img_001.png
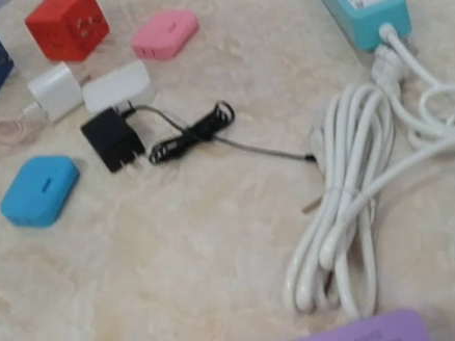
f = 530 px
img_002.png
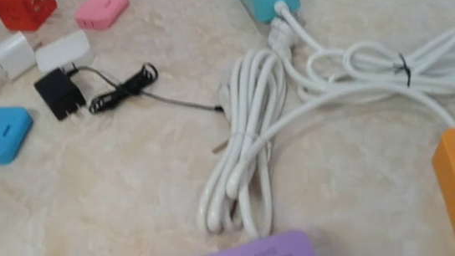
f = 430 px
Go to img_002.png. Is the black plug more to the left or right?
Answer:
Left.
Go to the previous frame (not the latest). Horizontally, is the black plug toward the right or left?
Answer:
Left.
